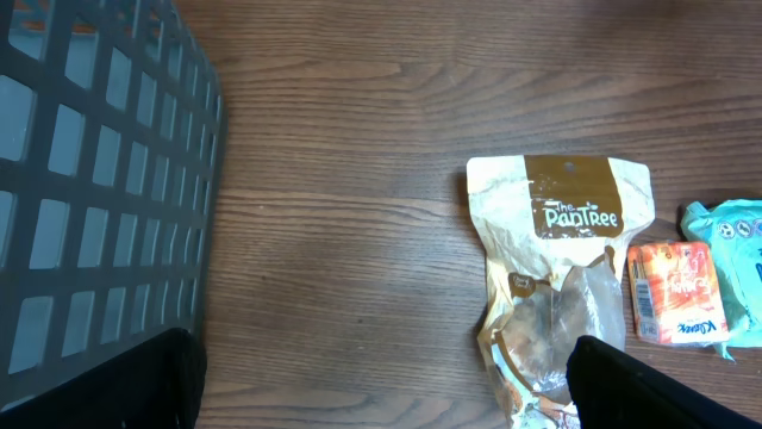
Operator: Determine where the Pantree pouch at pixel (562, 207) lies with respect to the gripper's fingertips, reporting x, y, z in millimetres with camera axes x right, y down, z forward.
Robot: 132, -39, 185
